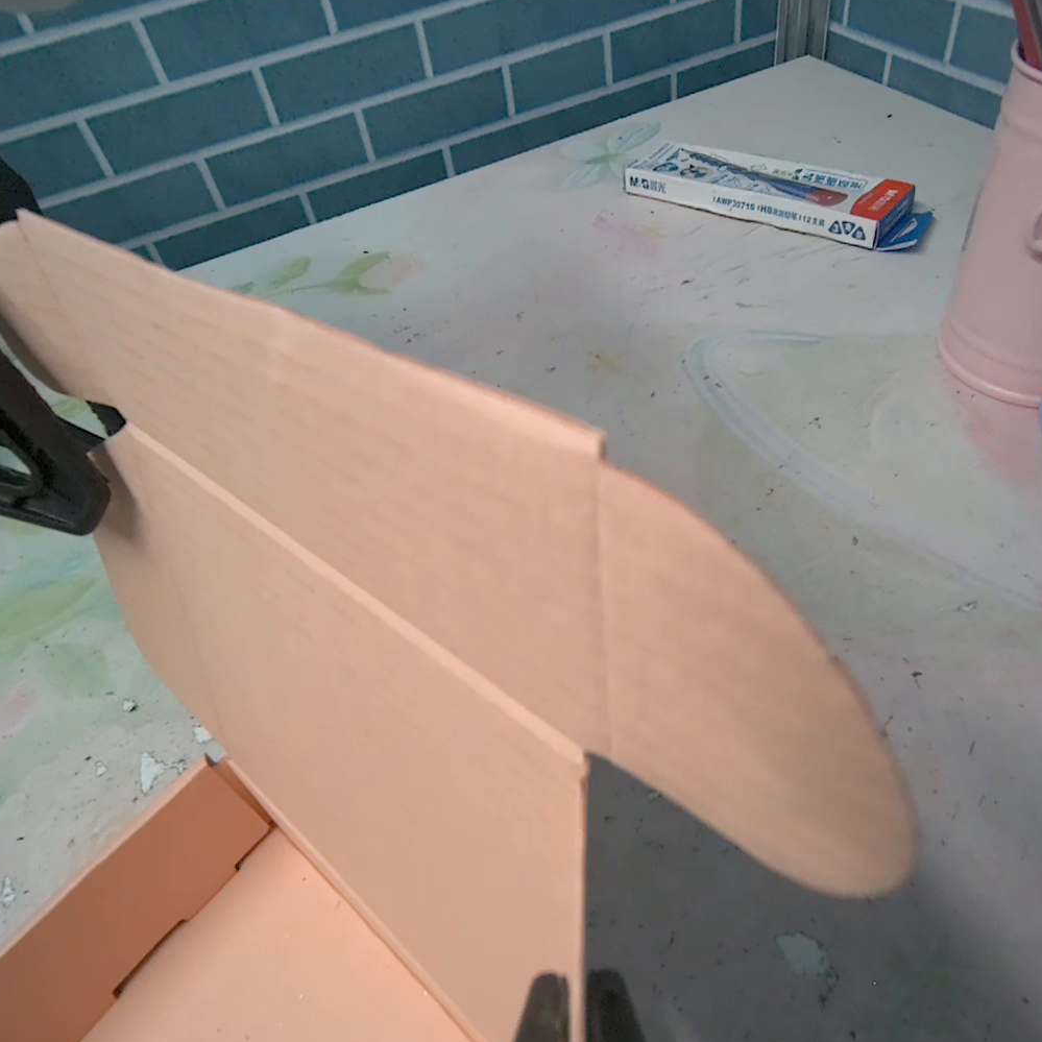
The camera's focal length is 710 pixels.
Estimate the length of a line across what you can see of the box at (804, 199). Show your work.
True size ~ 19.8 cm
Opposite edges: (627, 167), (925, 222)
Size in the image = sqrt((925 - 627)**2 + (222 - 167)**2) = 303 px
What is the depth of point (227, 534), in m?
0.136
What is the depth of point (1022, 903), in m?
0.203
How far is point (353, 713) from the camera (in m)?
0.125
